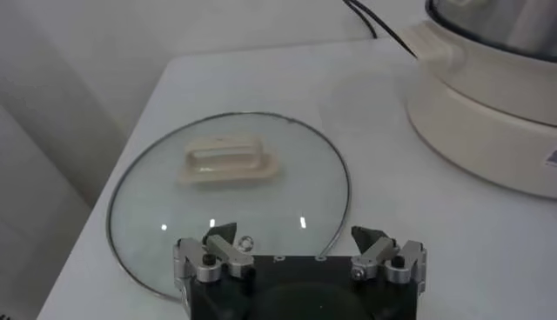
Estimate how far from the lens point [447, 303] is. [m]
roughly 0.244 m
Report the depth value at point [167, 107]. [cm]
roughly 49.0 cm
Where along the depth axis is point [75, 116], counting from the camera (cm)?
roughly 70.7 cm
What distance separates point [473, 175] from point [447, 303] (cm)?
roughly 16.6 cm
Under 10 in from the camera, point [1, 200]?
no
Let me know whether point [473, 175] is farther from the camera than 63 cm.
no
